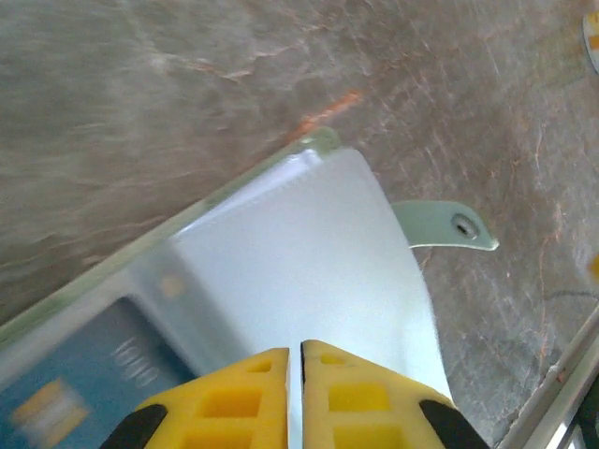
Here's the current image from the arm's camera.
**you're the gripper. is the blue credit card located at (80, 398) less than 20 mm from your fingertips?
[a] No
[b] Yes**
a

